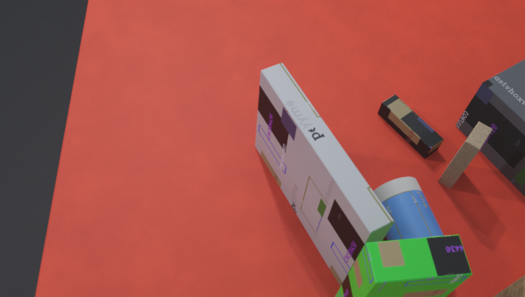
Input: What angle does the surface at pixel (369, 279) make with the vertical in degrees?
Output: About 0°.
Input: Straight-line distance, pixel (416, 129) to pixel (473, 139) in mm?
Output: About 82 mm.
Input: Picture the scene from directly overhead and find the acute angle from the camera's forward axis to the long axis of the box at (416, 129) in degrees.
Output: About 42°.
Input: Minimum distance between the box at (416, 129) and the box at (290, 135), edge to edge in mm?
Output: About 126 mm.
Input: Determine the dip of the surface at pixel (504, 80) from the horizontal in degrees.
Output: About 0°.
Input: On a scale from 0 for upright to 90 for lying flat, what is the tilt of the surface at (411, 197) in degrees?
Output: About 84°.
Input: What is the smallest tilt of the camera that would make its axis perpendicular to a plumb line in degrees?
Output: About 58°.
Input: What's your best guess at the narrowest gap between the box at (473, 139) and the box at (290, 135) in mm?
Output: About 134 mm.
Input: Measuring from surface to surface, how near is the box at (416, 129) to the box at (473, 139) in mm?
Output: About 20 mm.
